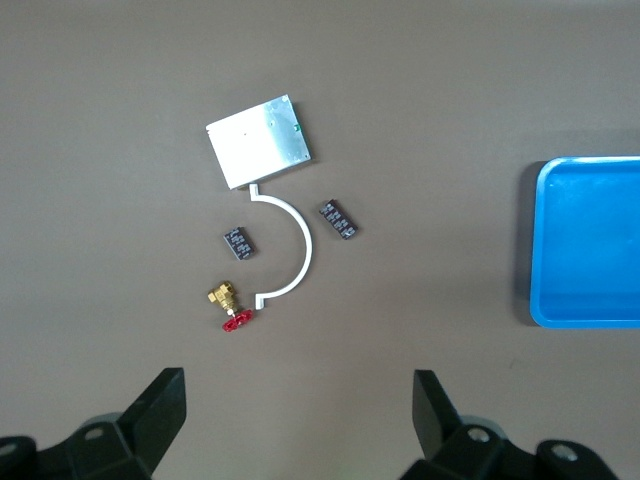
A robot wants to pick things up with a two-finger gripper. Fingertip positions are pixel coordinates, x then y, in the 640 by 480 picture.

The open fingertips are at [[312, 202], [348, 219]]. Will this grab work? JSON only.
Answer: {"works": false, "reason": "finger_hits_object"}

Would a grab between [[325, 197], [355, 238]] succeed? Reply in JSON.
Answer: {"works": true}

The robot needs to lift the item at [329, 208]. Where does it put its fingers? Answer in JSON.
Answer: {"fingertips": [[327, 229], [348, 209]]}

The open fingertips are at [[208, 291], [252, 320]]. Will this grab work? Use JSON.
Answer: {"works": true}

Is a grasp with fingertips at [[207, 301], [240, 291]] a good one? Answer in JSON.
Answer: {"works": true}

